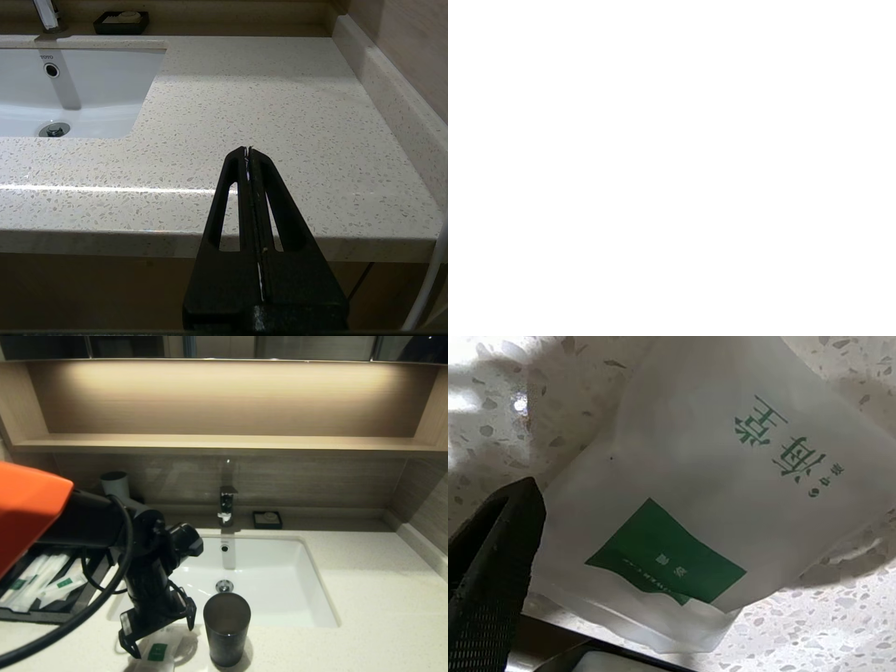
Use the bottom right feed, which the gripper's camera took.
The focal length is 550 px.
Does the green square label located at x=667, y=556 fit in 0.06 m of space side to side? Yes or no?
Yes.
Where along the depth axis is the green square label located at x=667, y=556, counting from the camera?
13.1 cm.
